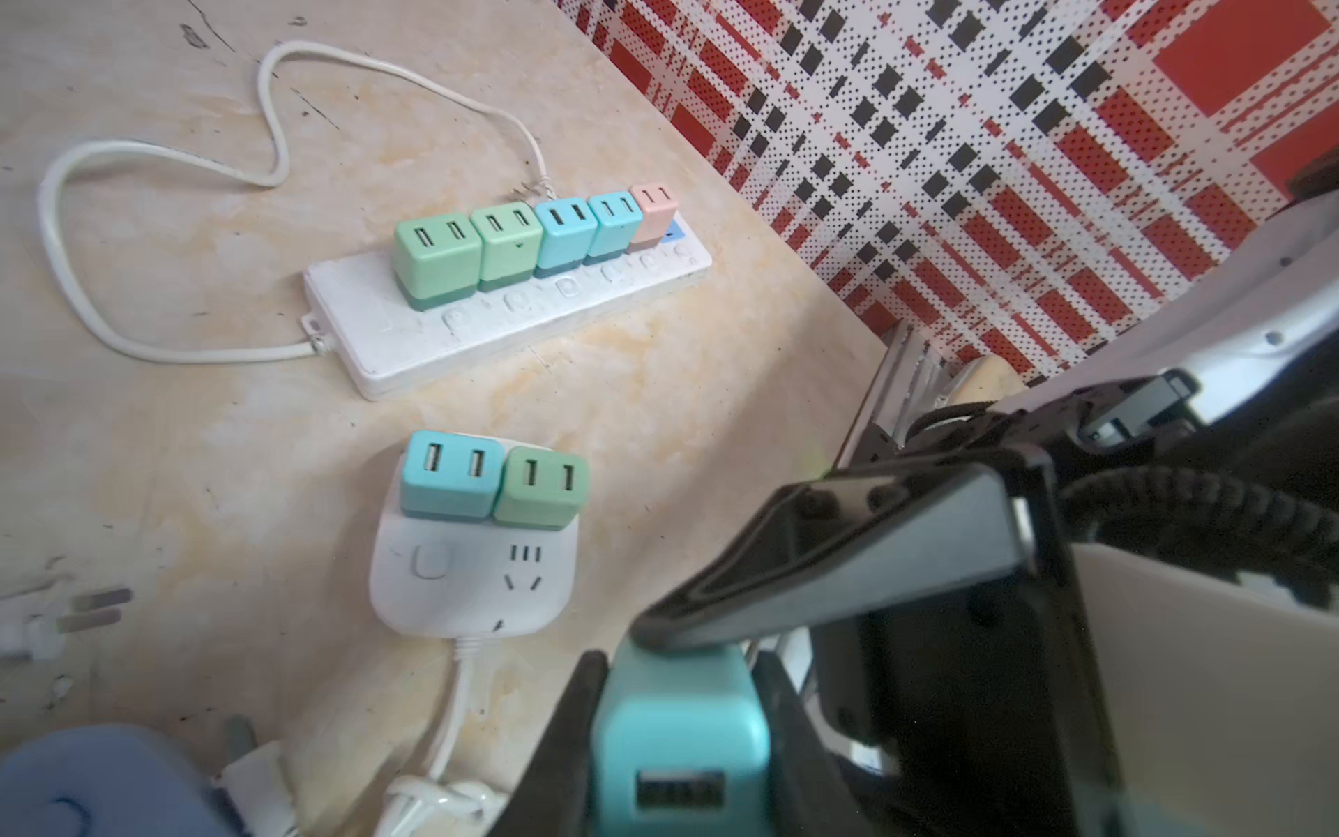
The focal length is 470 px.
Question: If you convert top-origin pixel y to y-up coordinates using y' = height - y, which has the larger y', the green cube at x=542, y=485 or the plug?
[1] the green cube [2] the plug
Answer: 1

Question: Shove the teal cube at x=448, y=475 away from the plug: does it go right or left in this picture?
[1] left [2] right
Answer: 1

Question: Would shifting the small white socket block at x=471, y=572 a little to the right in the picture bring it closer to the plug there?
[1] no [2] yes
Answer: 2

